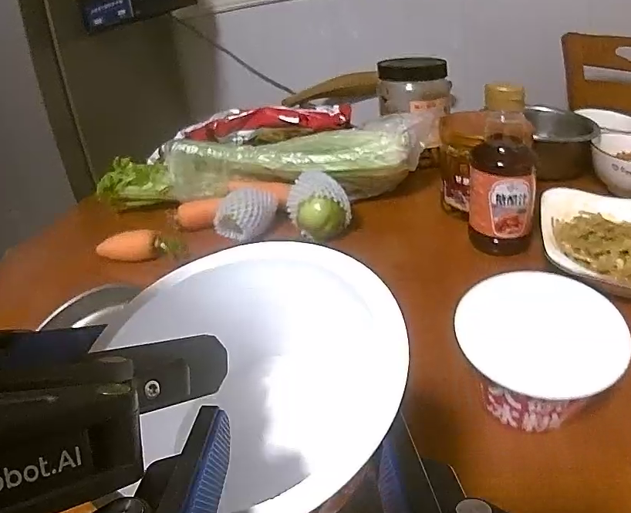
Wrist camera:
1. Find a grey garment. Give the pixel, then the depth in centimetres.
Not in the image.
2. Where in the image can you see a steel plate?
(74, 313)
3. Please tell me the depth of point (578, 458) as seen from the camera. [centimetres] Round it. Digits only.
23
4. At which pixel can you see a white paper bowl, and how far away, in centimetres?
(282, 325), 17 cm
